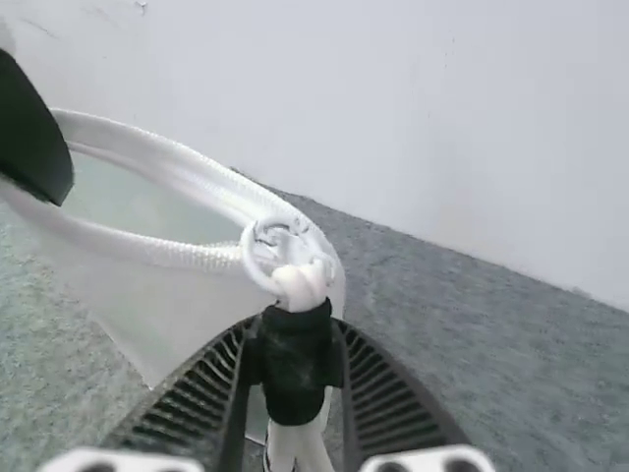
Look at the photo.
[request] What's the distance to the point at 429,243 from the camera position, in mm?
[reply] 439 mm
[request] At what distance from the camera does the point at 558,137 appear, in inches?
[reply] 14.2 in
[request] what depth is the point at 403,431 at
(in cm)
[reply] 8.5 cm
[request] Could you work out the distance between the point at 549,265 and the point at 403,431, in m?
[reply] 0.370 m
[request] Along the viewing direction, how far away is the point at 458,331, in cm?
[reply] 34.8 cm
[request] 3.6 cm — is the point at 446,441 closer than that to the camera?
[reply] no
